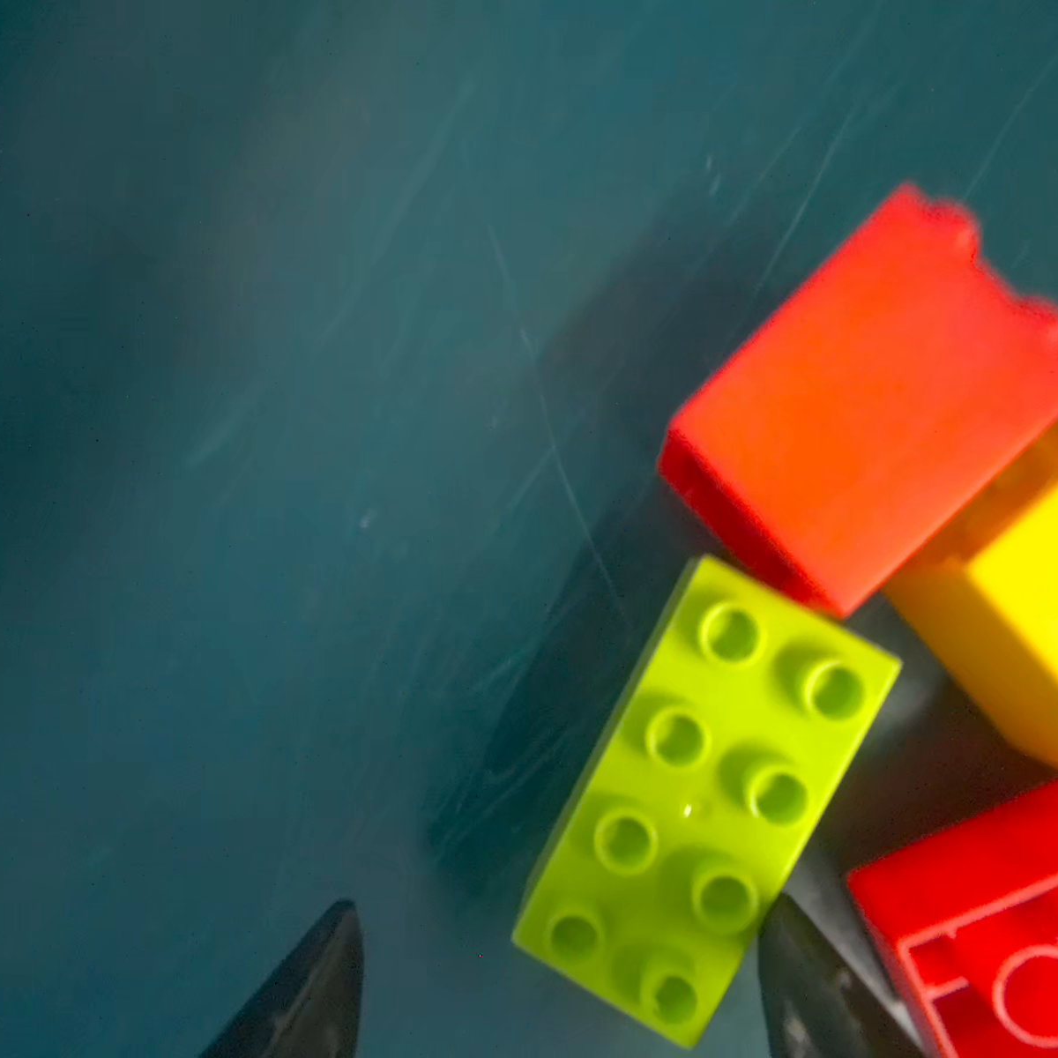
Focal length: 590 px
Q: Where the lime green brick located at (758, 689) currently is, that's where the small red lego located at (899, 380) should go; what's the move in the camera's left/right, up/down and forward/back directions?
[A] 0.5 in left, 1.5 in down, 0.5 in forward
[B] 0.5 in left, 1.5 in up, 0.5 in forward
A: [A]
Q: Hey, can you tell me if the lime green brick located at (758, 689) is wider than 0.6 in?
[A] Yes
[B] No
A: [A]
